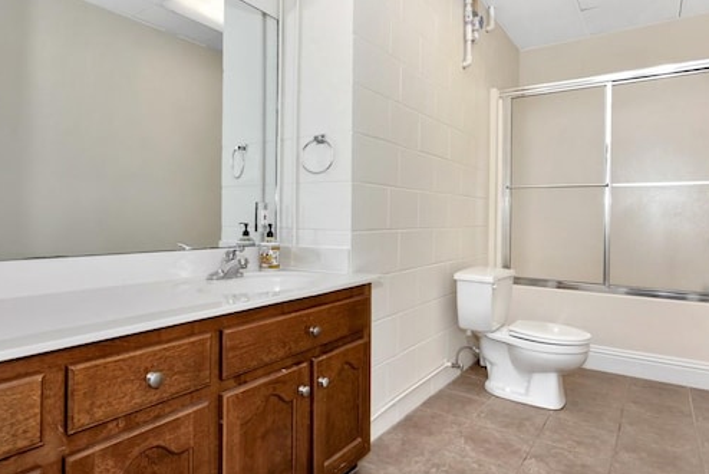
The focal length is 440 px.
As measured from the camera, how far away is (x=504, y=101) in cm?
324

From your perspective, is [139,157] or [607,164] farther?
[607,164]

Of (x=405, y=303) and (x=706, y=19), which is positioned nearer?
(x=405, y=303)

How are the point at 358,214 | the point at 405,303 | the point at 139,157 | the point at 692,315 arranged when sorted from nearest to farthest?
the point at 139,157, the point at 358,214, the point at 405,303, the point at 692,315

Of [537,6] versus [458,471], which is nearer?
[458,471]

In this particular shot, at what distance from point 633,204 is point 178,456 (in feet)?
10.6

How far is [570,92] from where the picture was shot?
3.44 m

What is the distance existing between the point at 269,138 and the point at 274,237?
1.47 ft

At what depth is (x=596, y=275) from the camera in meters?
3.41

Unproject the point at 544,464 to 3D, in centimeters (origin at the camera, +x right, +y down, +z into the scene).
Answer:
(78, 93, 186)

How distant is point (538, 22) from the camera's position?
10.8 ft

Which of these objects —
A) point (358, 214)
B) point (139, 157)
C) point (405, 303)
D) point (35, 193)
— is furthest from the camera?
point (405, 303)

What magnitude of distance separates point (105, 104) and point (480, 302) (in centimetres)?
205

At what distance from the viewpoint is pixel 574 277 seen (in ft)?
11.4

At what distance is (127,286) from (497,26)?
3177mm

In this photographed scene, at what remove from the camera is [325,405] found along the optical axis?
1514mm

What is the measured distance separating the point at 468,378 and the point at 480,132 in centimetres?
165

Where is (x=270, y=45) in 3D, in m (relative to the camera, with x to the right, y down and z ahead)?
(-0.38, -0.87, 1.96)

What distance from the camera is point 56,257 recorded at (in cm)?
132

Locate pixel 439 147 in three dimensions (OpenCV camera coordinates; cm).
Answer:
(50, -52, 253)

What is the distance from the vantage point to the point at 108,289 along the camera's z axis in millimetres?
1377

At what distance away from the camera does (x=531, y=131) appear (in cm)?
365

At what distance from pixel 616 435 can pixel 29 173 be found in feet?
8.38
